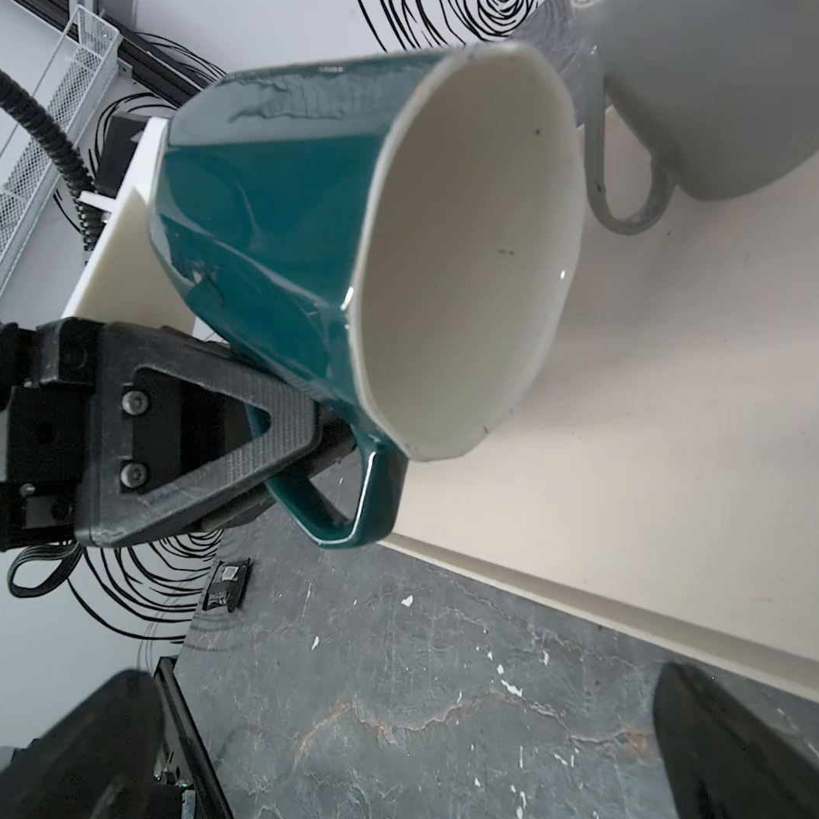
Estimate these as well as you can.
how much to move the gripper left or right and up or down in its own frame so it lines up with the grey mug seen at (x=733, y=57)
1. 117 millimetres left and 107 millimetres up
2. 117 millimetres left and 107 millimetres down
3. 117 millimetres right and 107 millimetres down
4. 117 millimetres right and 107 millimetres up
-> 4
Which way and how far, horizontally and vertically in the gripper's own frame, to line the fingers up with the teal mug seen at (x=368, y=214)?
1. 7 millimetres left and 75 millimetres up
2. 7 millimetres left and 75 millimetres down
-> 1
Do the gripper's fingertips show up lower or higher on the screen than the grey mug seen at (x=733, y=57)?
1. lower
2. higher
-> 1
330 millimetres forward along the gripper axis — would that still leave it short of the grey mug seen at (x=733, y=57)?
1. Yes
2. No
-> 2
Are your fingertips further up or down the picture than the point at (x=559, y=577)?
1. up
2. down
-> 2
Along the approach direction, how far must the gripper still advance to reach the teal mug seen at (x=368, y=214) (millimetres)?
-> 25 millimetres
